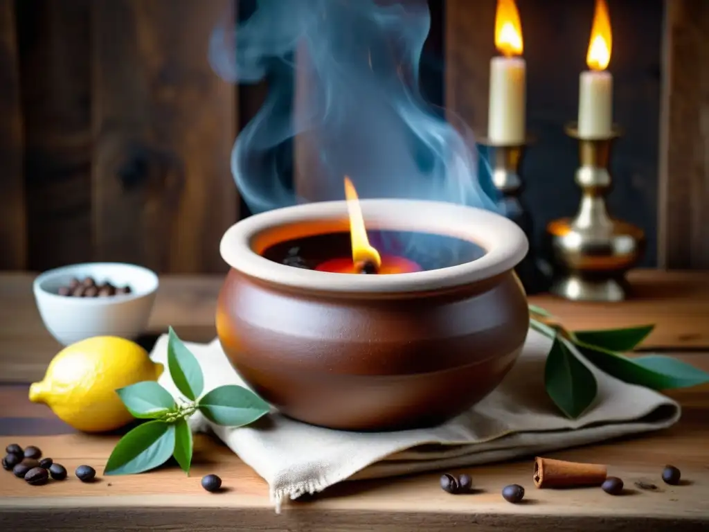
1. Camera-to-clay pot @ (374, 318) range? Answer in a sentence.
It's about 0.94 m away.
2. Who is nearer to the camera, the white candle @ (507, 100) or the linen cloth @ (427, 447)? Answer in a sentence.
The linen cloth sits closer.
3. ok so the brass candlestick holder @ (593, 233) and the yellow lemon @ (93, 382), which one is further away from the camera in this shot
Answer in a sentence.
It would be the brass candlestick holder.
